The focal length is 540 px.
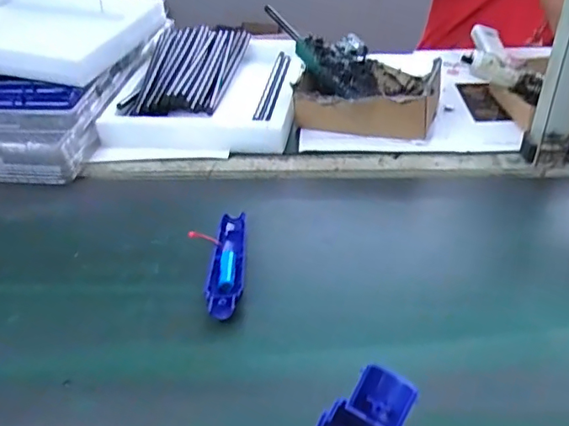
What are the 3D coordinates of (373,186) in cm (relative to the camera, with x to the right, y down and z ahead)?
(12.3, -3.7, 74.1)

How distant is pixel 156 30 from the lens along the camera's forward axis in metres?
1.057

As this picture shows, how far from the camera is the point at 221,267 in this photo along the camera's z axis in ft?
1.959

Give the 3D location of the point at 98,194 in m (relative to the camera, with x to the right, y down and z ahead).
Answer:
(-0.257, -0.026, 0.743)

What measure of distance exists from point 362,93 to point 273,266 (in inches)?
14.26

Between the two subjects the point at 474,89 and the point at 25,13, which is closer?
the point at 474,89

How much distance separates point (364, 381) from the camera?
0.795ft

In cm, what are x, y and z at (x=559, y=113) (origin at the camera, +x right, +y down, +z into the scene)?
(35.7, -13.0, 69.5)

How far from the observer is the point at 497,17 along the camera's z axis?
3.496 ft

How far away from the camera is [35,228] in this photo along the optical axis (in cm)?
67.0

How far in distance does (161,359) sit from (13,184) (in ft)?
1.293

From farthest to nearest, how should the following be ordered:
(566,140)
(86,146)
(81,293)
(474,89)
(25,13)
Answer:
(25,13) > (474,89) > (86,146) > (566,140) > (81,293)

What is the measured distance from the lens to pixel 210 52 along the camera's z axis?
1.010 meters

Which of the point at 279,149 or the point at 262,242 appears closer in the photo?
the point at 262,242

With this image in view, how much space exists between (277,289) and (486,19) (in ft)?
2.646

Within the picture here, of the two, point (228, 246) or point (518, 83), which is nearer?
point (228, 246)

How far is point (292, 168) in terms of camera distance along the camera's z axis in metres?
0.782

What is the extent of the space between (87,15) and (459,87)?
0.832m

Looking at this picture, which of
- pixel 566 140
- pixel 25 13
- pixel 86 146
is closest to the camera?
pixel 566 140

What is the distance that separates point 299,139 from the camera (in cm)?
81.3

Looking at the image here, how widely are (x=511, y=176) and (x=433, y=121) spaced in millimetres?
159

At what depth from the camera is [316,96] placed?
80.0cm

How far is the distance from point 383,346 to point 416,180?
0.283 meters
